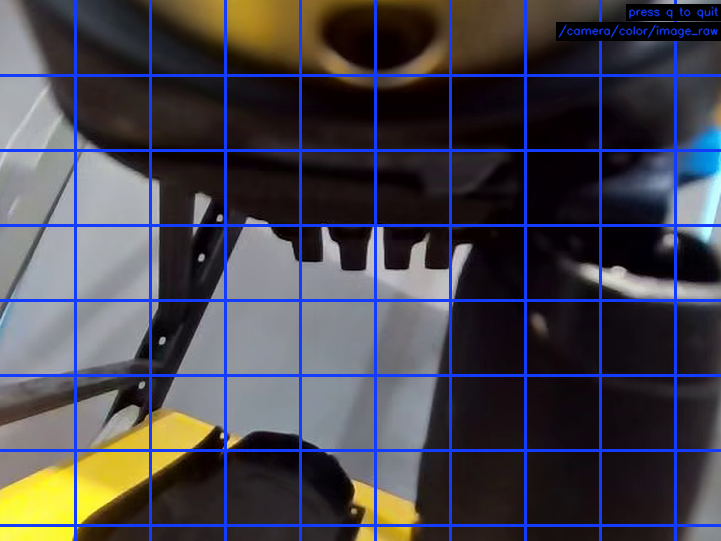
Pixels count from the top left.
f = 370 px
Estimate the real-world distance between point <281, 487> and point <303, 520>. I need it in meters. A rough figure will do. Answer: 0.04
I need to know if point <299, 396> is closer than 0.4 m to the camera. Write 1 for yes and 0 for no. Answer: 0
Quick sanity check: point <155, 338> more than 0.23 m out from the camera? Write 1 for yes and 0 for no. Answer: 1
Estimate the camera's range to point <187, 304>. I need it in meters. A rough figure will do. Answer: 0.49
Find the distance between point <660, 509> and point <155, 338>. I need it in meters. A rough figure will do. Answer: 0.54
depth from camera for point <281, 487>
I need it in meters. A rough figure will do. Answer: 0.33
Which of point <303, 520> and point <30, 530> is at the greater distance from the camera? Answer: point <303, 520>
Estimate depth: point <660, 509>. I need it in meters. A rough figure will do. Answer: 0.04
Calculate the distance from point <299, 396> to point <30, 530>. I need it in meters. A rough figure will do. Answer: 0.59
